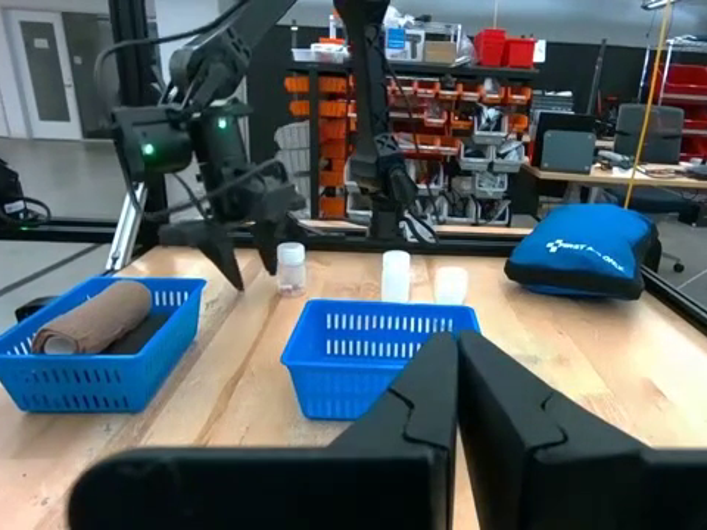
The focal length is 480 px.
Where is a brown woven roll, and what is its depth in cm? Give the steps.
Pixel: (84, 330)
Edge pixels: (81, 304), (106, 346)
Apparent size = sqrt((106 - 81)^2 + (346 - 304)^2) = 49 px
Actual size ≈ 3.8 cm
Distance from the camera = focal length * actual size / apparent size = 480 * 3.8 / 49 = 37.2 cm
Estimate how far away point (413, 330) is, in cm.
43.9
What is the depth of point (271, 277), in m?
0.636
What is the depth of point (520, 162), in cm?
224.9
